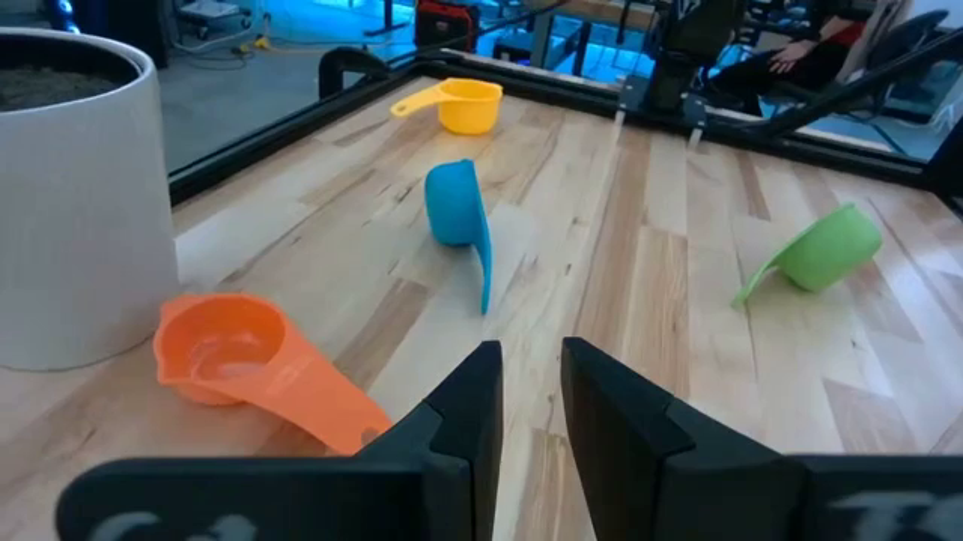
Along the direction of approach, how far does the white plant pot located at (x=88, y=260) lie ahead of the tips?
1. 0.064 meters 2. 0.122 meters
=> 2
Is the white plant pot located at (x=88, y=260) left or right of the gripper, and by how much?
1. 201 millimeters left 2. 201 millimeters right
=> 1
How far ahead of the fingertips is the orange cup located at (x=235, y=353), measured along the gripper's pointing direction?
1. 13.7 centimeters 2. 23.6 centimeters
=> 1
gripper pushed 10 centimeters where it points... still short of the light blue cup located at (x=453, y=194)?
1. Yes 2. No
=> 1
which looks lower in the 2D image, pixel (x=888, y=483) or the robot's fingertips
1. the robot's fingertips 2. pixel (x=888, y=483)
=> 2
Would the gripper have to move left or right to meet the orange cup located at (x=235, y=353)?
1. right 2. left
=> 2
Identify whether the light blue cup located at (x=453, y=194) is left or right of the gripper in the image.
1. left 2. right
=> 1
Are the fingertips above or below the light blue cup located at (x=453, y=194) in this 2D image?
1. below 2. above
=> 1
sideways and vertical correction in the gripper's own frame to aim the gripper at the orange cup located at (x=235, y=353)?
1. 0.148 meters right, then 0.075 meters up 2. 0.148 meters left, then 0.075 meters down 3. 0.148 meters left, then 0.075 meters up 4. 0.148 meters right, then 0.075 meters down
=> 2
